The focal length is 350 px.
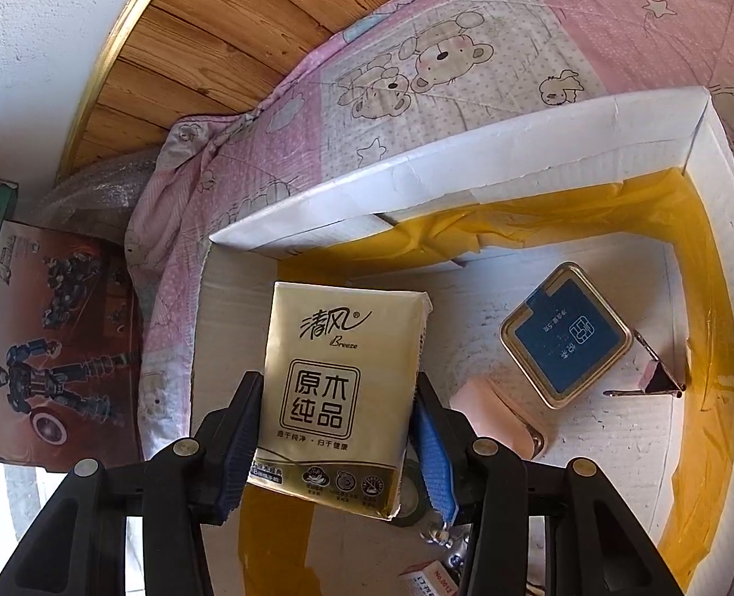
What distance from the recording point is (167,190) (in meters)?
0.45

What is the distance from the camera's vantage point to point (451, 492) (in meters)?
0.07

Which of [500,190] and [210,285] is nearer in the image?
[500,190]

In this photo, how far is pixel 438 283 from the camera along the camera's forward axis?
22.2 centimetres

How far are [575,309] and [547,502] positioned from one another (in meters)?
0.09

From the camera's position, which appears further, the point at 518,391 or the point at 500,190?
the point at 518,391

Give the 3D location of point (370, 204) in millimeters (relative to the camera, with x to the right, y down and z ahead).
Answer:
(2, -35, 129)

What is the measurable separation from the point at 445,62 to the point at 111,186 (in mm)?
499

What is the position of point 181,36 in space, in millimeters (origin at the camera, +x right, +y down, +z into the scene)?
(-206, -304, 276)

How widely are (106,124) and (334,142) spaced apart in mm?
376

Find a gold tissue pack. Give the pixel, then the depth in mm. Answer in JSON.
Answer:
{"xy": [335, 387], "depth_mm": 105}

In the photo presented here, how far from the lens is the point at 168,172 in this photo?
17.02 inches

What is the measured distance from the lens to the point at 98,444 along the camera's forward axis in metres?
0.44

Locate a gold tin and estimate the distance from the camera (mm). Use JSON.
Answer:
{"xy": [565, 336], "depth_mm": 128}

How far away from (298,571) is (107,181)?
57.3 cm

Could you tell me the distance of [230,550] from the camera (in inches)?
6.16

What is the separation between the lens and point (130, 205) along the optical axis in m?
0.46

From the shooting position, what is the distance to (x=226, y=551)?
6.07 inches

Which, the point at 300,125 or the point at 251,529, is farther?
the point at 300,125
